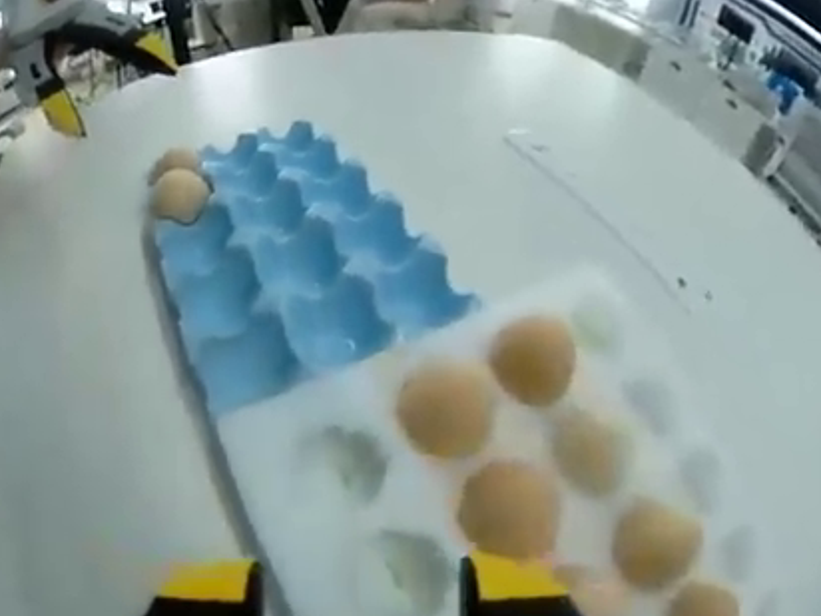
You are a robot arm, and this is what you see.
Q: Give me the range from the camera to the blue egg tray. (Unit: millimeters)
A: Roughly 221 millimetres
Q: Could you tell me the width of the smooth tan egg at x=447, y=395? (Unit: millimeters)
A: Roughly 40 millimetres
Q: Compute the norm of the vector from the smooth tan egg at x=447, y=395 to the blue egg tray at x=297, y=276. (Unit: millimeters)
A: Roughly 106 millimetres
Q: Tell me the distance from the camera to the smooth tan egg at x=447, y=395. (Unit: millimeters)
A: Roughly 168 millimetres
